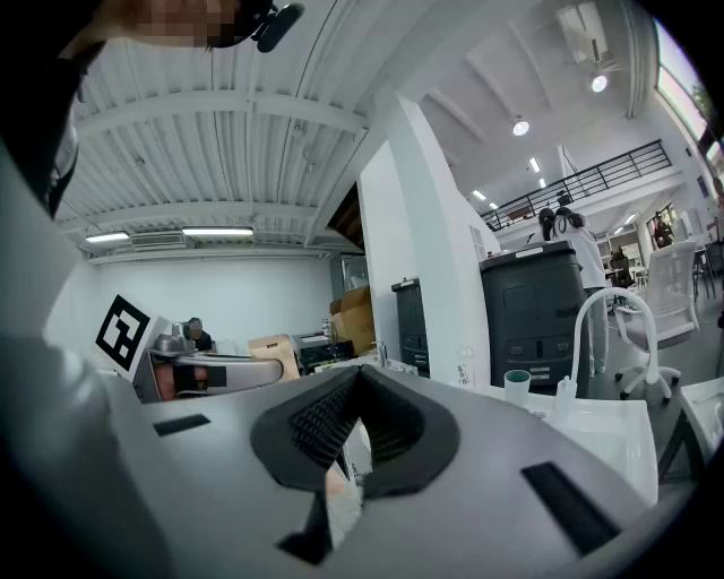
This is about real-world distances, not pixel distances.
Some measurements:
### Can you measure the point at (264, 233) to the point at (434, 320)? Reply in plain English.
My estimate is 3.60 metres.

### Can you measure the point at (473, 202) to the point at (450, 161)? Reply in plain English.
My estimate is 1.72 metres.

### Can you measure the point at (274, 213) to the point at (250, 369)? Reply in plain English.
My estimate is 2.85 metres.

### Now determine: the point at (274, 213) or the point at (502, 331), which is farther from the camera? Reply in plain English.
It's the point at (274, 213).

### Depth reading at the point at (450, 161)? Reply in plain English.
Around 4.37 metres.

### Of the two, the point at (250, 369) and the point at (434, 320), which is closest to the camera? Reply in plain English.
That's the point at (250, 369).

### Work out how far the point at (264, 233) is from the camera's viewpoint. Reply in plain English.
Depth: 3.17 metres.

